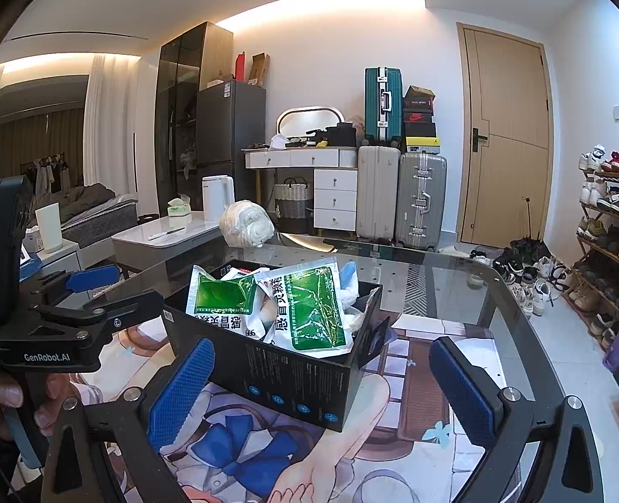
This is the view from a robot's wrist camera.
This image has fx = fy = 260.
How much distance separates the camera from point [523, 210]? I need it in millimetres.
1764 mm
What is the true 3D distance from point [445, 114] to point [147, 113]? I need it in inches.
128.4 in
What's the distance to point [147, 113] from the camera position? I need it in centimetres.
242.7 cm
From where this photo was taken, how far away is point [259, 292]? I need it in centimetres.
21.4 cm
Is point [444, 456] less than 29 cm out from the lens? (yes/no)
yes
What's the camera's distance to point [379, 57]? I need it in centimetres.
184.5 cm
